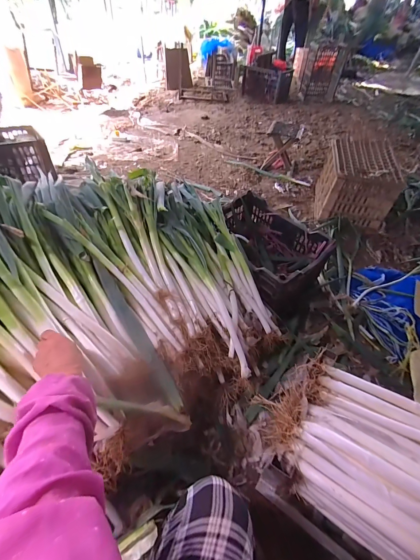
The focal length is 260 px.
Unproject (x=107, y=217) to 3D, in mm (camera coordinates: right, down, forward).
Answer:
(-343, -208, 850)

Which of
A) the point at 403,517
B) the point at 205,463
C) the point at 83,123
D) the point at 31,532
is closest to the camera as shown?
the point at 31,532

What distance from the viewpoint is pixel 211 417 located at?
80.7cm

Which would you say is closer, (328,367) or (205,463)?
(328,367)

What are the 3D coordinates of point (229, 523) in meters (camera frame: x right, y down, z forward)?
(0.024, 0.311, 0.325)

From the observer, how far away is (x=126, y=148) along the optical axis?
2.028m

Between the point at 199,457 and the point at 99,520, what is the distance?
573 mm

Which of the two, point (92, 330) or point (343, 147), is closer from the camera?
point (92, 330)

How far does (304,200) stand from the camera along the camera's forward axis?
162.5cm

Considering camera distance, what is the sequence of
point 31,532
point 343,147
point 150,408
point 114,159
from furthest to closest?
1. point 114,159
2. point 343,147
3. point 150,408
4. point 31,532

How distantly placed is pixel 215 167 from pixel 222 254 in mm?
1224

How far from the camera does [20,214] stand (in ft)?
2.257

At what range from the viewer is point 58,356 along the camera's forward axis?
1.589 ft

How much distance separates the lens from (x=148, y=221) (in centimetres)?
87.3

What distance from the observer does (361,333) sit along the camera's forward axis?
1.035m

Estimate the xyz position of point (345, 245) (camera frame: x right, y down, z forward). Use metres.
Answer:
(0.743, -0.192, 1.405)

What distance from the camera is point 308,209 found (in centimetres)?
158.8

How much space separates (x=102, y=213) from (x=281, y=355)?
76.8 centimetres

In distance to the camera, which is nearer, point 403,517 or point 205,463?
point 403,517

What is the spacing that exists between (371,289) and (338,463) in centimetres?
87.0

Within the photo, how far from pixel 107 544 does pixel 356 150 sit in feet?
6.025

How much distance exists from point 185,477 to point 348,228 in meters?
1.361

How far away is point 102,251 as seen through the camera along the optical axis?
0.758 m
